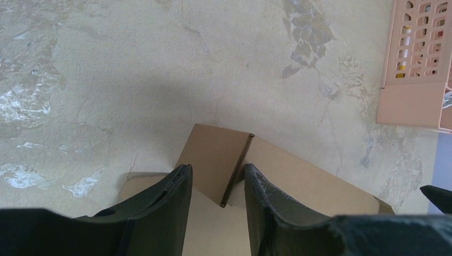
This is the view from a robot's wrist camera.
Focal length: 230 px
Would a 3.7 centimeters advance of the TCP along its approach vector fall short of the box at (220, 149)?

No

